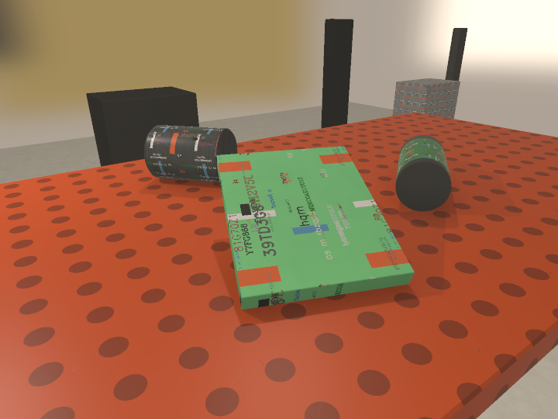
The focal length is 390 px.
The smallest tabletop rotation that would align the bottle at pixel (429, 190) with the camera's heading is 18°.
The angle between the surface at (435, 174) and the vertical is 0°.
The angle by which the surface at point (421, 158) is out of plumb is 81°.
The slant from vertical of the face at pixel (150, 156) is 6°.
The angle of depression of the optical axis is 24°.
